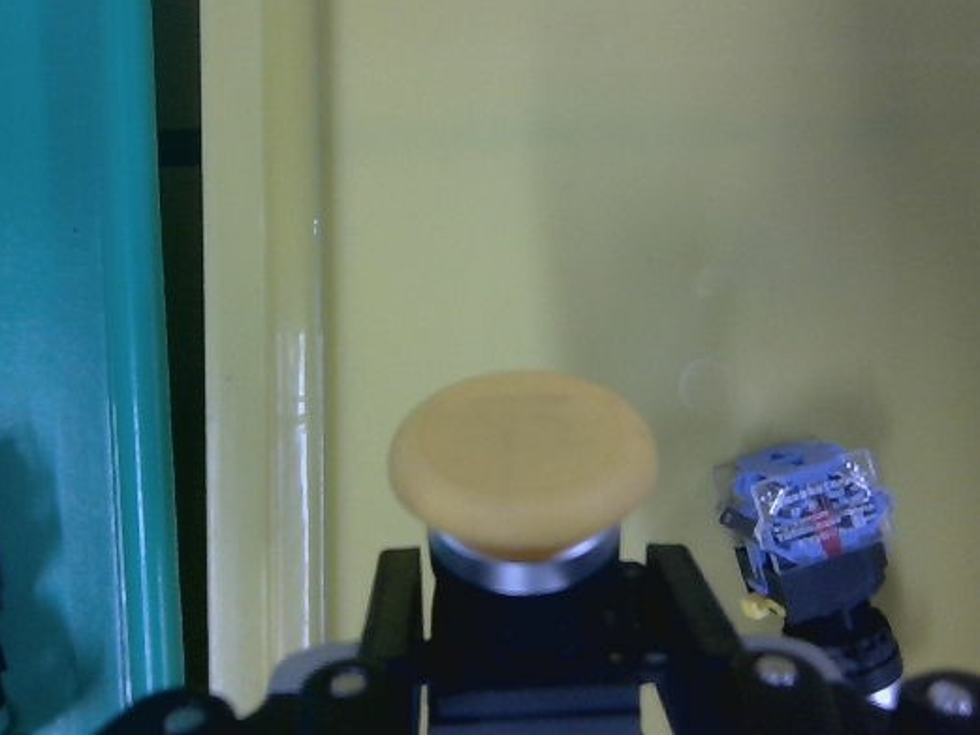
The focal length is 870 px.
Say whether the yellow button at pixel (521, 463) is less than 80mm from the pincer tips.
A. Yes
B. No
A. Yes
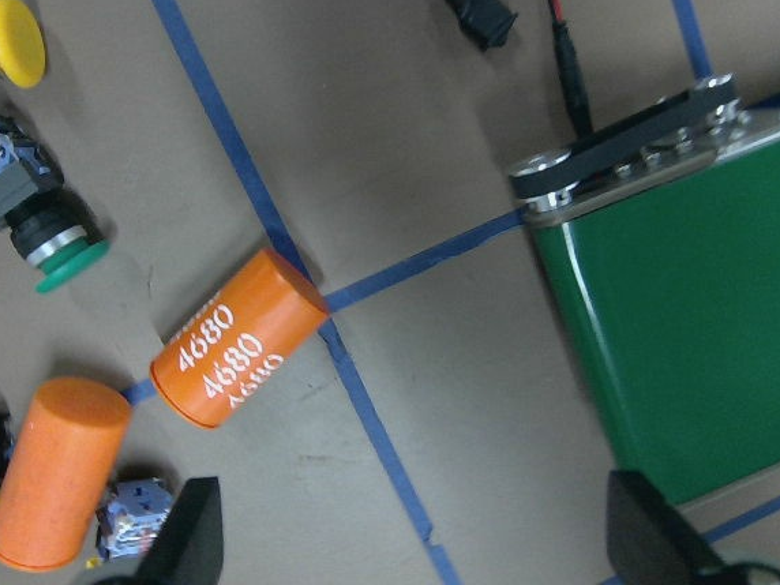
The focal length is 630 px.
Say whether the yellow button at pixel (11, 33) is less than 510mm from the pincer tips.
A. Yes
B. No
A. Yes
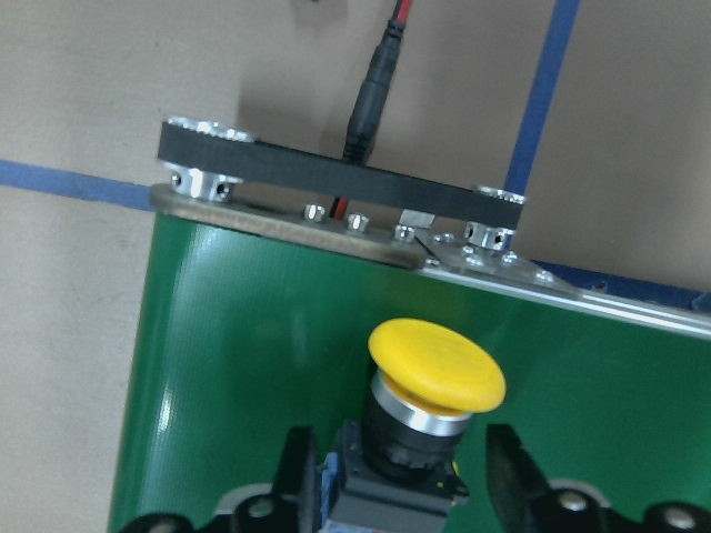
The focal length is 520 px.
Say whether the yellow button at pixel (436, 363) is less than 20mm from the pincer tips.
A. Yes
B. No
B. No
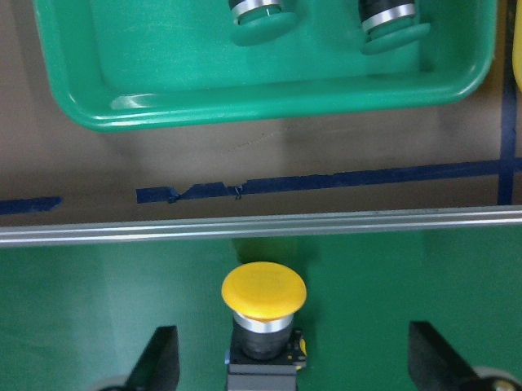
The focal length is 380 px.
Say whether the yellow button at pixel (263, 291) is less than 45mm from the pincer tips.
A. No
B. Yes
B. Yes
